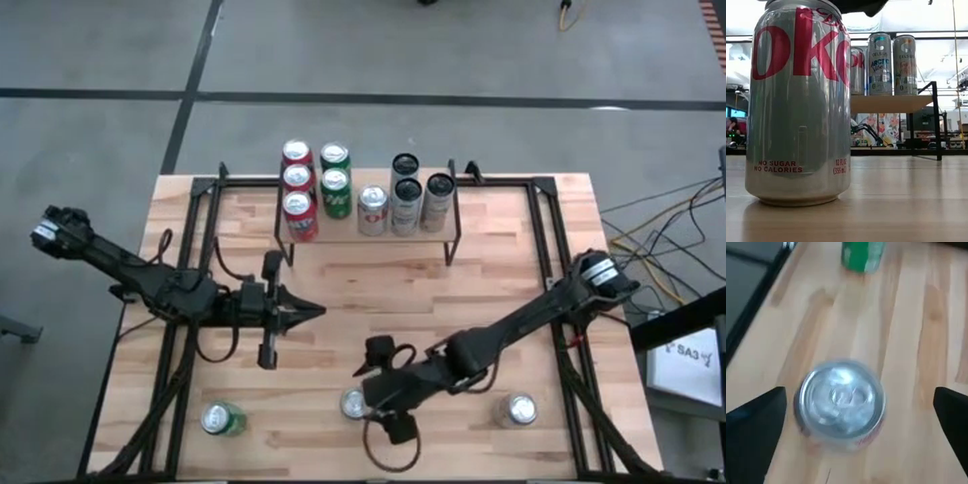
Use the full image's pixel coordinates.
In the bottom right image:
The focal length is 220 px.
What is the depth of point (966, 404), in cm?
8.5
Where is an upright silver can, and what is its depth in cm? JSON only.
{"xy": [841, 403], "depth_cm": 13.8}
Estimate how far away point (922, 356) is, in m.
0.301
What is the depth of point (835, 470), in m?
0.227
